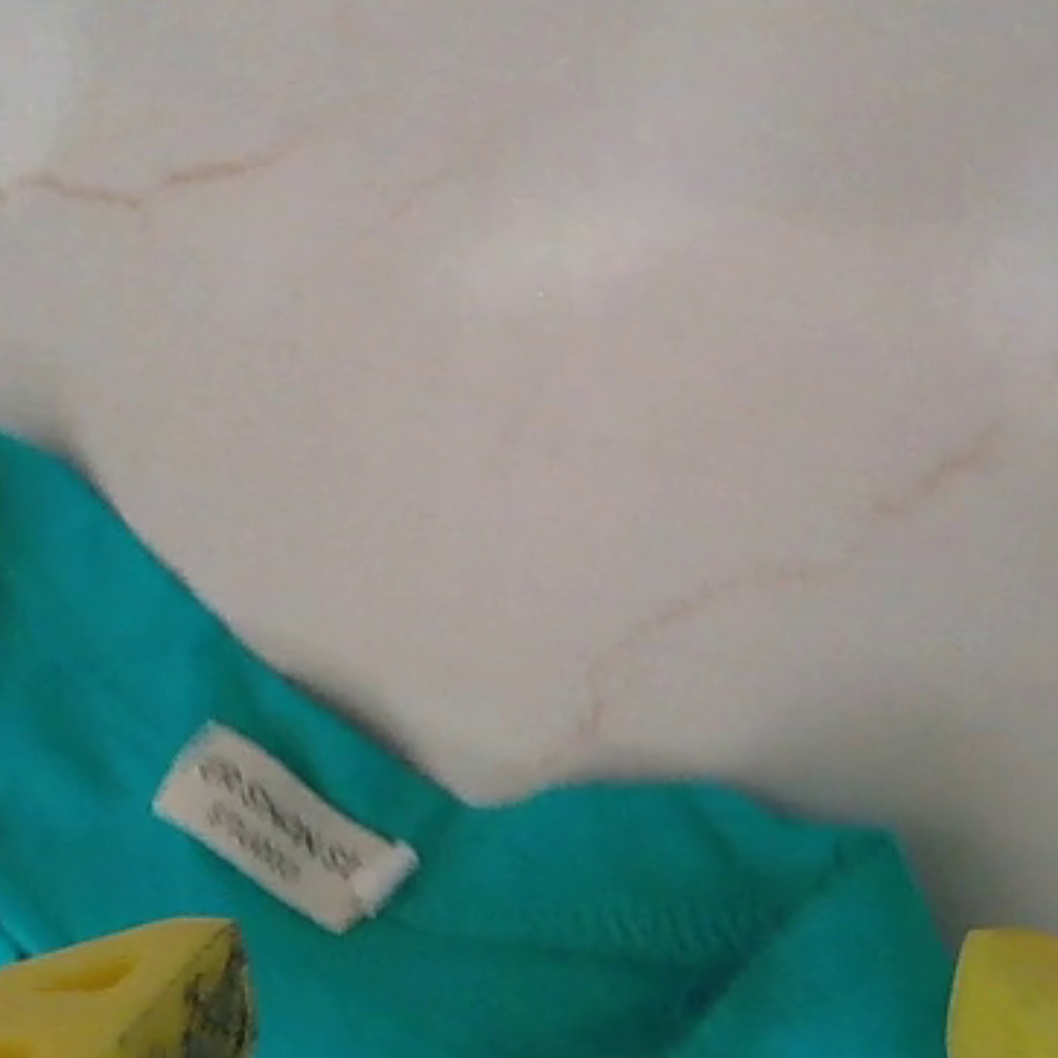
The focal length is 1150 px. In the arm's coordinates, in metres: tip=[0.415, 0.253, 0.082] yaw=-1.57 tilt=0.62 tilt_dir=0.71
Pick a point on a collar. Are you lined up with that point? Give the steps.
Collar: pixel (654, 884)
Spot straight below the gripper: (794, 826)
Gap right in the image ≈ -0.018 m
Gap up in the image ≈ -0.009 m
Image right, in the arm's axes = (cos(yaw), sin(yaw)) = (cos(-1.57), sin(-1.57)) = (0.001, -1.000)
Image up, in the arm's axes = (-sin(yaw), cos(yaw)) = (1.000, 0.001)
Move = gap right * image right + gap up * image up = -0.018 * (0.001, -1.000) + (-0.009) * (1.000, 0.001) = (-0.009, 0.018) m
Goal = tip + move = (0.415, 0.253) + (-0.009, 0.018) = (0.406, 0.271) m
Length of the move = sqrt((-0.009)^2 + 0.018^2) = 0.02012 m
Lined up (within 0.02 m)? 0.02012 >= 0.02, so no
